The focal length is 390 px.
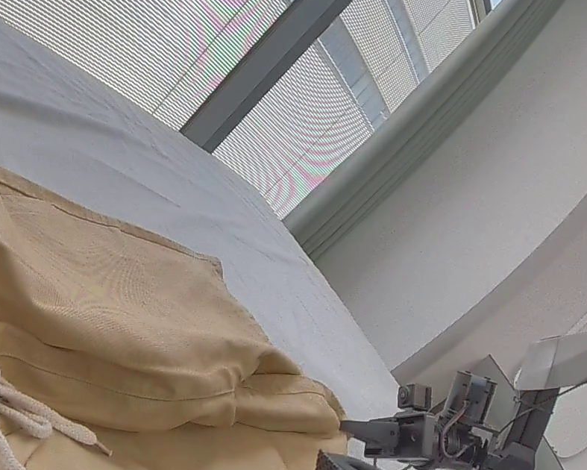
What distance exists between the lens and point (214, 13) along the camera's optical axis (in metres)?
1.280

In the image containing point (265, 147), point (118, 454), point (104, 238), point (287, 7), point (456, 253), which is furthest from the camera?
point (456, 253)

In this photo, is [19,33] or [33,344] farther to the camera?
[19,33]

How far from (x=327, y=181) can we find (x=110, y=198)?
1679mm

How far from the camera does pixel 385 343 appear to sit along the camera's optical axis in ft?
7.062

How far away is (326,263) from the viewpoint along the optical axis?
2.391 meters

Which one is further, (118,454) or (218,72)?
(218,72)

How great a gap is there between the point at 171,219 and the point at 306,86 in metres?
1.277

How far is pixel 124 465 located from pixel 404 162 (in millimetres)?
2236

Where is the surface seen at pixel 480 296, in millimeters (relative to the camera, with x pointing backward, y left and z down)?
(-2061, -985, 292)

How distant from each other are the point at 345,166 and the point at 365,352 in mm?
1159

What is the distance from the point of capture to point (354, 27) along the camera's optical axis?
161.3cm

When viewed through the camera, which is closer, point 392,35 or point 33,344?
point 33,344

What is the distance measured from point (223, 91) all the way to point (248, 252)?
957 millimetres

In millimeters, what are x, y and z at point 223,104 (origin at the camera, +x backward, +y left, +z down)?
(-1499, 250, -514)

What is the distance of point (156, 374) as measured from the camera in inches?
7.58

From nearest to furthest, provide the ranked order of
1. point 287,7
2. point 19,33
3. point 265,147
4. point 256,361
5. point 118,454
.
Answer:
point 118,454 → point 256,361 → point 19,33 → point 287,7 → point 265,147

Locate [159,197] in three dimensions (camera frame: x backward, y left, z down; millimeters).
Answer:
(-596, 208, -63)

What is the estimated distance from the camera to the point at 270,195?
6.461ft

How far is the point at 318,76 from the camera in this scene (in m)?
1.665

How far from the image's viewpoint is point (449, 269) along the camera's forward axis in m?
2.147

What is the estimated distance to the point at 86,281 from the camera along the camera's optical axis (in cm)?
25.8

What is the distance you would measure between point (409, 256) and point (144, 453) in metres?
2.164
